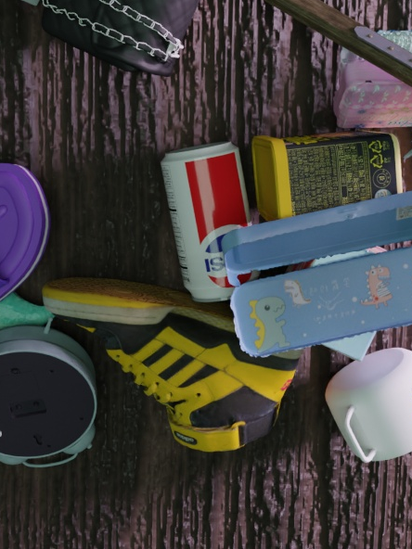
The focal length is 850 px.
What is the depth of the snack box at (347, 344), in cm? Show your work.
Opposite edges: (354, 251), (354, 360)
Physical size parallel to the image plane ≈ 9.7 cm
Apparent size = 360 - 251 = 109 px
Distance = focal length * physical size / apparent size = 850 * 9.7 / 109 = 75.6 cm
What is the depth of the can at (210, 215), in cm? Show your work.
Opposite edges: (198, 145), (227, 300)
Physical size parallel to the image plane ≈ 13.9 cm
Apparent size = sqrt((227 - 198)^2 + (300 - 145)^2) = 158 px
Distance = focal length * physical size / apparent size = 850 * 13.9 / 158 = 74.8 cm
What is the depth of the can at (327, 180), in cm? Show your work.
Opposite edges: (254, 178), (401, 166)
Physical size parallel to the image plane ≈ 12.6 cm
Apparent size = sqrt((401 - 254)^2 + (178 - 166)^2) = 147 px
Distance = focal length * physical size / apparent size = 850 * 12.6 / 147 = 72.9 cm
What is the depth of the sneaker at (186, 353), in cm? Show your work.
Opposite edges: (48, 282), (271, 426)
Physical size parallel to the image plane ≈ 23.7 cm
Apparent size = sqrt((271 - 48)^2 + (426 - 282)^2) = 265 px
Distance = focal length * physical size / apparent size = 850 * 23.7 / 265 = 76.0 cm
